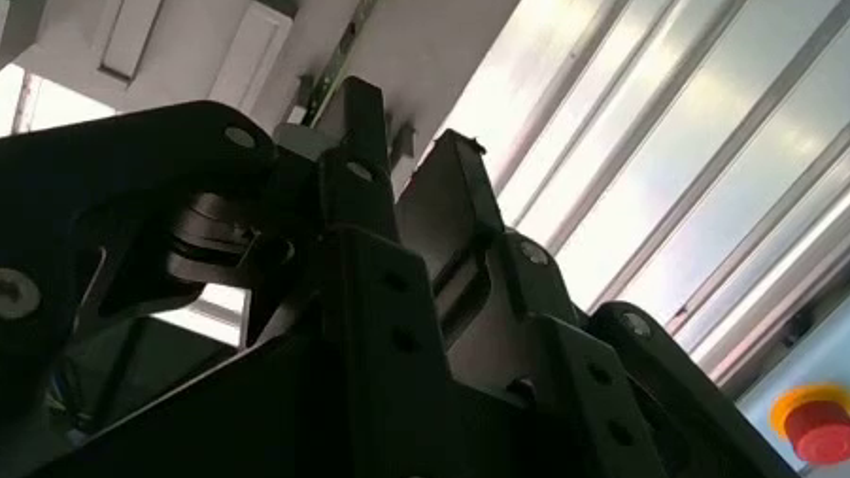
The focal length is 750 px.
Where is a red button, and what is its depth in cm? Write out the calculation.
Position in the image: (822, 433)
Edge pixels: (799, 456), (845, 410)
Apparent span = √((845 - 799)² + (456 - 410)²) = 65 px
Physical span ≈ 2.8 cm
Distance from the camera = focal length × physical span / apparent span = 750 × 2.8 / 65 = 32.3 cm
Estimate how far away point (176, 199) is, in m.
0.10
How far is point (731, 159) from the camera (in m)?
0.32
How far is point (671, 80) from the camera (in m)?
0.30
